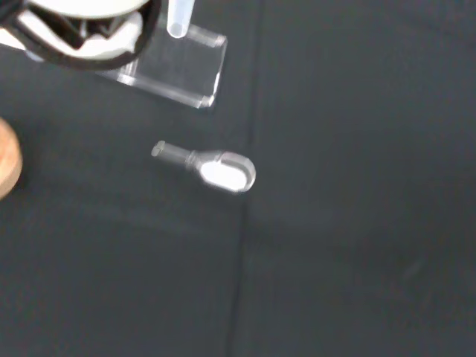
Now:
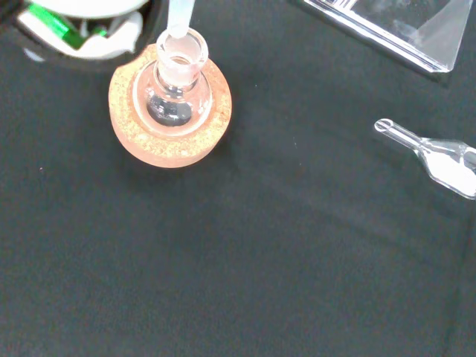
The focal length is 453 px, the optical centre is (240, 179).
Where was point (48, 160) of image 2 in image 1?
out of view
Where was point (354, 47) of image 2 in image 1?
[131, 96]
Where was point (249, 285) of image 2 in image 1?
[53, 291]
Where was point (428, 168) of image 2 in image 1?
[203, 174]
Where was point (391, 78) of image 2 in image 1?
[165, 114]
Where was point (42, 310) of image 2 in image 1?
out of view
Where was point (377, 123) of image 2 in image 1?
[154, 148]
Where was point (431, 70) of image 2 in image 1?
[198, 106]
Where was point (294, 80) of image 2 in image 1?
[81, 126]
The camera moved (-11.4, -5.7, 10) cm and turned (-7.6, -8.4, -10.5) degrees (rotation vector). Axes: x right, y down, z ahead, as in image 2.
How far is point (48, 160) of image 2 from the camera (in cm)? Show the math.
In image 1: out of view, so can't triangulate
Estimated depth ≈ 29.5 cm
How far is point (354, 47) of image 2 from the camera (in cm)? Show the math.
In image 1: (131, 96)
Lens distortion: small
Corrected for the turn = (131, 96) rotated by (7.6, 8.4, 10.5) degrees = (219, 22)
Disparity in x = 219 − 354 = -135 px
Pixels from centre = 219 − 240 = -21 px
Depth = (focal length × move right − pixels from centre × move ahead) ÷ disparity = (453 × (-11.4) − (-21) × 10) ÷ (-135) = (-5164.2 − (-210)) ÷ (-135) = -4954.2 ÷ (-135) = 36.7 cm
